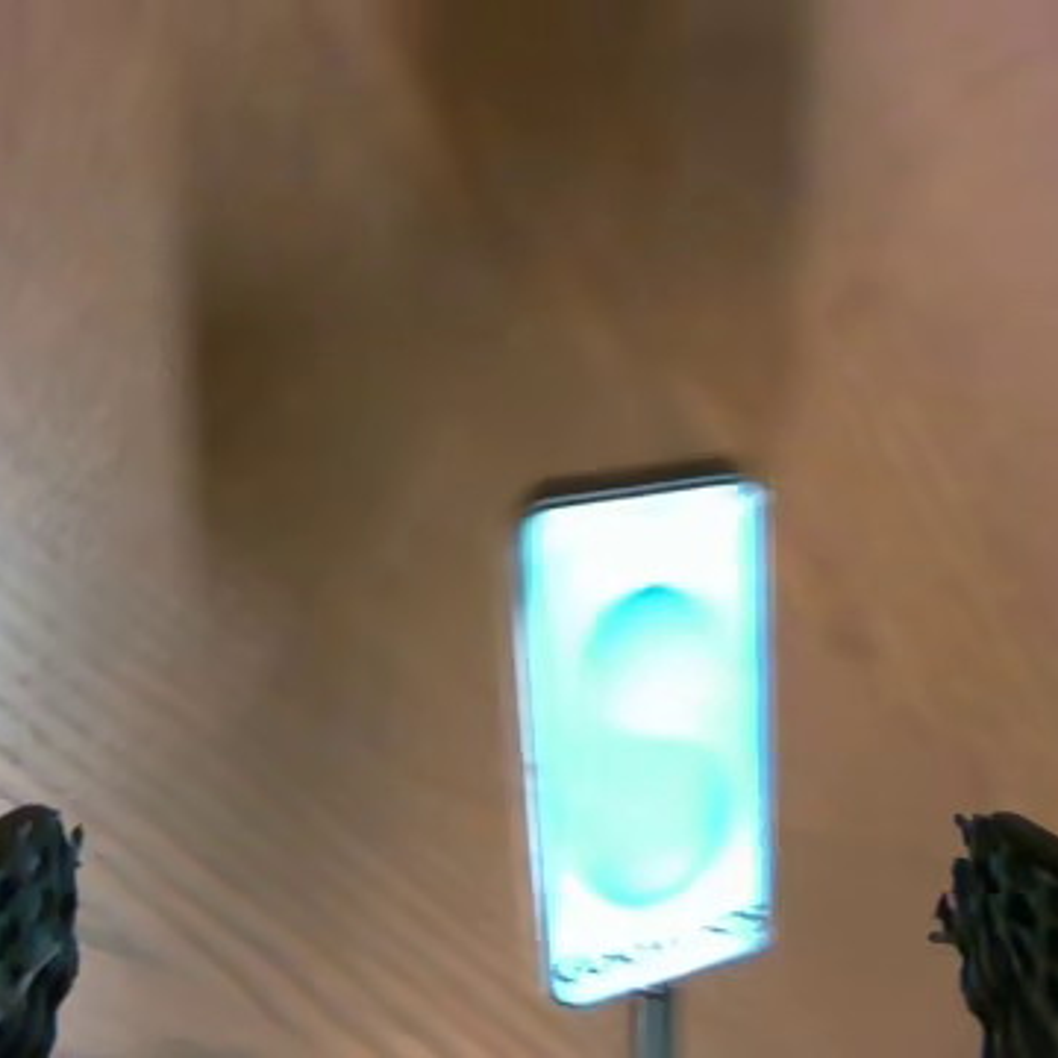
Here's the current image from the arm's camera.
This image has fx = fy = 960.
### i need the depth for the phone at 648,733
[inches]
about 10.4 inches

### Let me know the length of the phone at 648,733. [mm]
about 152 millimeters

